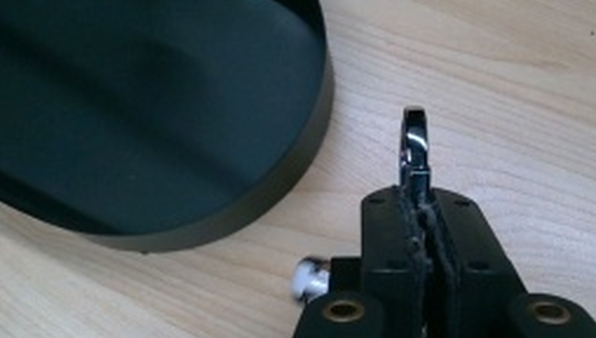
### How far is the spot at x=569, y=149 away from the spot at x=458, y=137? Give it in cm.
4.9

### depth from camera for the spot at x=571, y=109
Give it in cm.
21.7

### How far does the spot at x=280, y=214 lie from the point of view of this shot? Give it in cm.
22.1

### Roughly how far is the spot at x=76, y=271 from the spot at x=43, y=311 in the actual scene? Give it in cm.
2.0

